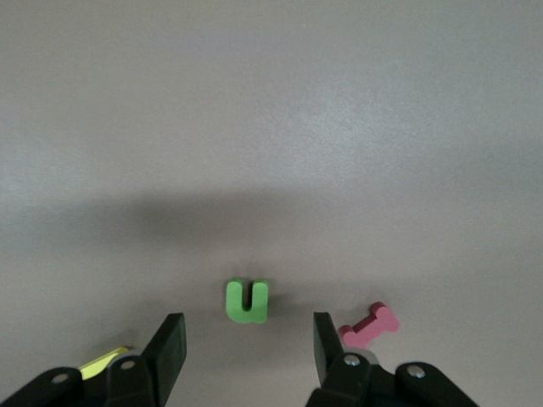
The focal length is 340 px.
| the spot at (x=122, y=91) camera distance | 186 mm |
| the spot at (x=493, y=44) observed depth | 186 mm |
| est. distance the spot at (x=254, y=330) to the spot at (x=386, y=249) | 90 mm |
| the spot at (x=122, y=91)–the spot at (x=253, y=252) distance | 116 mm |
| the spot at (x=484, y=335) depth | 199 mm |
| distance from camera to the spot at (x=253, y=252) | 194 mm |
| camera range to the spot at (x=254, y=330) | 197 mm |
